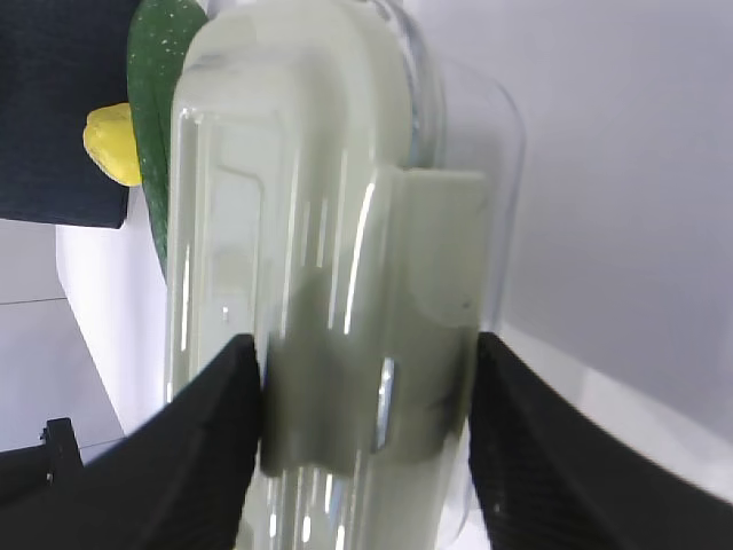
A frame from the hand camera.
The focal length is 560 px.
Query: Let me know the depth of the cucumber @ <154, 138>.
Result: The cucumber @ <154, 138> sits about 26.7 cm away.
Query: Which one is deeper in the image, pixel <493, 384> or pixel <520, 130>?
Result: It would be pixel <520, 130>.
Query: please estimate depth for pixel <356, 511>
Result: Maybe 10.4 cm.
